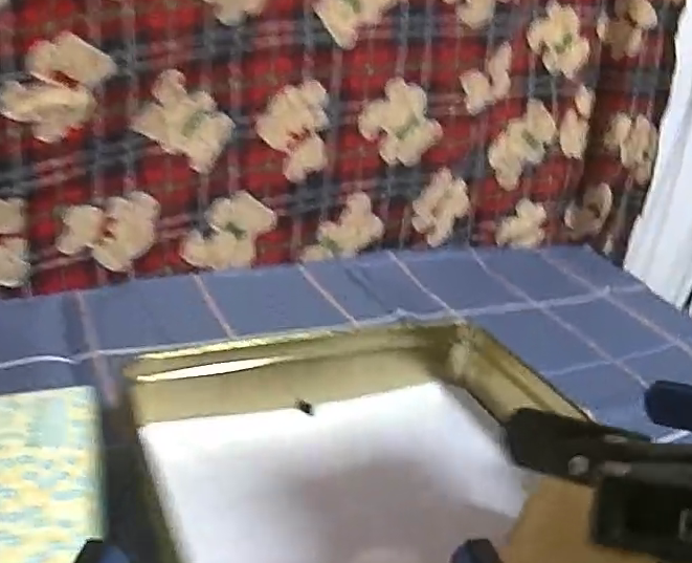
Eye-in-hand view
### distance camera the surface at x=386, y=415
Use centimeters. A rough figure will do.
34 centimeters.

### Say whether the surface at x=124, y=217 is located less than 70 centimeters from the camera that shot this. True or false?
True.

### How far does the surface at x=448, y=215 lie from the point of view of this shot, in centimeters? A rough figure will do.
61 centimeters.

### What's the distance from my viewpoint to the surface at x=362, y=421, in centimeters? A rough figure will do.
33 centimeters.

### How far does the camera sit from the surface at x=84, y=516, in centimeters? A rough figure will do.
19 centimeters.

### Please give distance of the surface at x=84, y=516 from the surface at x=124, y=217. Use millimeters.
309 millimeters.

